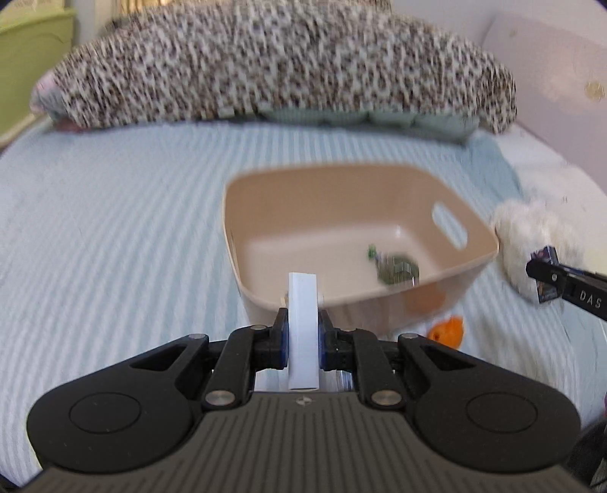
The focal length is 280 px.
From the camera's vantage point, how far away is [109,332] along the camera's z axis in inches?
10.18

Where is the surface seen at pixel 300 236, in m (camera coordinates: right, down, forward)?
(-0.006, -0.015, 0.404)

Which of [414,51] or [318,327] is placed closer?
[318,327]

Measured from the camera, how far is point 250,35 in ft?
1.692

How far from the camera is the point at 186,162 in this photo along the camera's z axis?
0.513 m

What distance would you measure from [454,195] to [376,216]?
0.422ft

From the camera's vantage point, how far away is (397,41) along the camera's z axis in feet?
1.786

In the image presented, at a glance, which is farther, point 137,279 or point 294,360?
point 137,279

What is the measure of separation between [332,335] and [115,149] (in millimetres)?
680

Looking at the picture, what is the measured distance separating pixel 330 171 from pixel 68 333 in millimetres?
394

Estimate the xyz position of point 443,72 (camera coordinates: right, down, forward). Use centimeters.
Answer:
(36.9, -46.4, 58.1)

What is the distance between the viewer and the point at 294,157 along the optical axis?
1.885ft

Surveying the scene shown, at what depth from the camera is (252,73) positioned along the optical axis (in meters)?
0.567

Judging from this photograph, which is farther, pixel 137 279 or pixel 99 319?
pixel 137 279

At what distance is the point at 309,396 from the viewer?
0.202ft

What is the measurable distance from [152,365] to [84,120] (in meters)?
0.829

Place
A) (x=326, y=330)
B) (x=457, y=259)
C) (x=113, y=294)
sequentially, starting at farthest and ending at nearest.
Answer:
(x=457, y=259)
(x=113, y=294)
(x=326, y=330)

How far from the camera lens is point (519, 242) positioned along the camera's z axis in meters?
0.331

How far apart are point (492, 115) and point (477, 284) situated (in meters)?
0.665

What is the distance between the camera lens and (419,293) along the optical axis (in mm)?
237

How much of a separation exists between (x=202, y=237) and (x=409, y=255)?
0.305m

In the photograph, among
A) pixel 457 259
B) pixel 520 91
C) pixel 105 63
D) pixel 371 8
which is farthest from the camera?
pixel 520 91

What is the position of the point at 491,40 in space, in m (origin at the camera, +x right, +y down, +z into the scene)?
(0.950, -1.051, 0.908)
